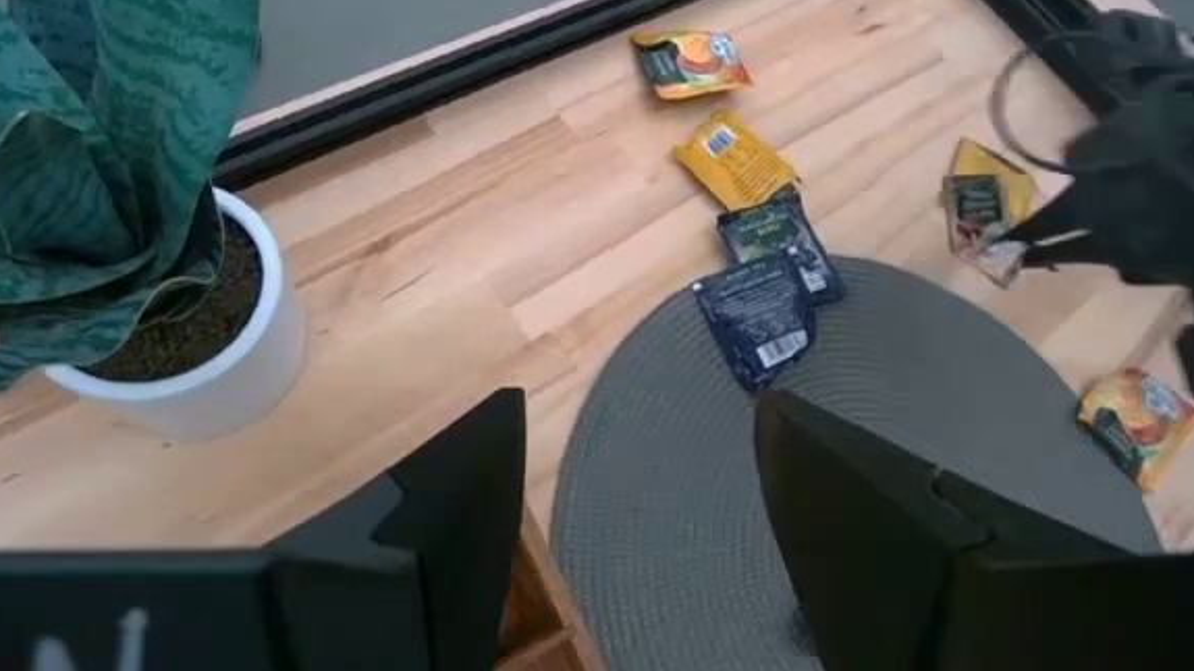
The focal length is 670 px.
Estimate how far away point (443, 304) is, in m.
0.366
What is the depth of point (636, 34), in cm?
47.0
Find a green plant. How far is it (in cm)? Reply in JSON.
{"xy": [117, 82], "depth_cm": 19.7}
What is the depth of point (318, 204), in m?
0.372
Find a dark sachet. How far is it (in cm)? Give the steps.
Location: (754, 300)
Opposite edges: (742, 264), (784, 363)
Size in pixels = √((784 - 742)² + (363 - 264)²) = 108 px
Physical size ≈ 6.5 cm
Depth = focal length × physical size / size in pixels = 670 × 6.5 / 108 = 40.3 cm
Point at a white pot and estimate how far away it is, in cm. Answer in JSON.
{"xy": [206, 401], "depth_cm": 27.4}
